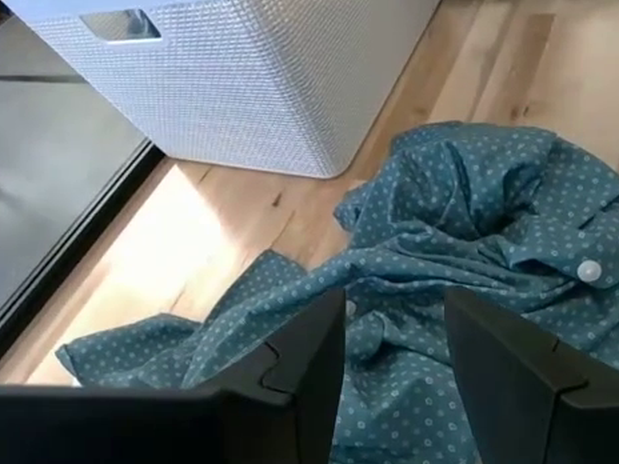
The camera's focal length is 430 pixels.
**Question:** I want to know how far point [112, 312] is from point [130, 43]. (Unit: cm)
**Answer:** about 24.9 cm

**Question:** Ranking point [32, 126] and point [256, 152] by distance from the camera, which comes out farther?
**Answer:** point [32, 126]

**Question:** What distance separates point [555, 76] from point [611, 216] in cm?
**Answer:** about 23.6 cm

